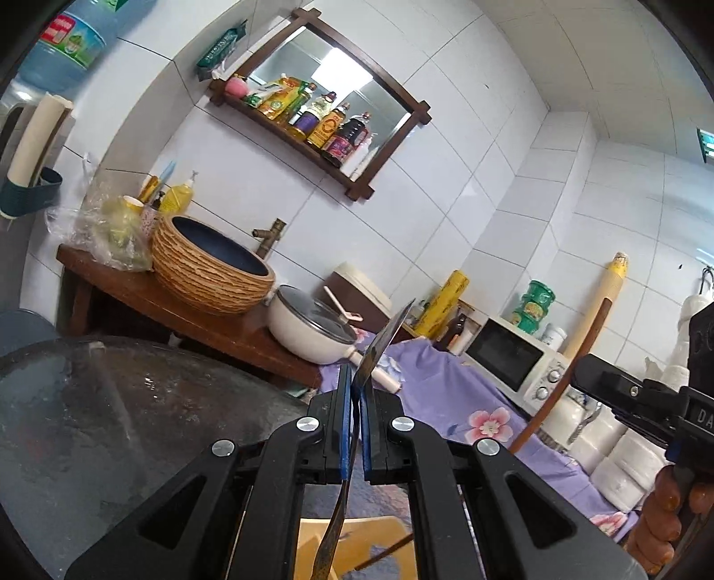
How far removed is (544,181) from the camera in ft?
3.970

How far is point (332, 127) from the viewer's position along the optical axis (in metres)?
0.841

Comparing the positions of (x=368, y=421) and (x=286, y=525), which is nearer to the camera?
(x=286, y=525)

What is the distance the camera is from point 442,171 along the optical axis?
3.900 ft

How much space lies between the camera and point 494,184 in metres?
1.345

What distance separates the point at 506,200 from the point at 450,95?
0.702 m

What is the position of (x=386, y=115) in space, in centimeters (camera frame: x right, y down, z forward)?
(12.7, -79.9, 98.3)

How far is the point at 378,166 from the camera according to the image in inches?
40.34

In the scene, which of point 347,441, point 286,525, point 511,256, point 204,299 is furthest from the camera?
point 511,256

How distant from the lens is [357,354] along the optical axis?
2.595 ft

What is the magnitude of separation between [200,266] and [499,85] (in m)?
1.799

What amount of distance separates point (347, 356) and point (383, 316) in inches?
11.71

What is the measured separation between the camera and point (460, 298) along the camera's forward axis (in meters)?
1.364

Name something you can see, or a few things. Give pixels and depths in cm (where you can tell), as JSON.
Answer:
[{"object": "metal spoon", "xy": [384, 341]}, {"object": "basket", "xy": [379, 531], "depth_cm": 16.6}]

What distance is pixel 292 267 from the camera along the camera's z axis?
1.082 metres

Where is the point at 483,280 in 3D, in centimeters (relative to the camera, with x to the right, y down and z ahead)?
(65.6, -10.4, 131.2)

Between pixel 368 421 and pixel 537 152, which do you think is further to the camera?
pixel 537 152

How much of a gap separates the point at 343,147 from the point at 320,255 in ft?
1.484
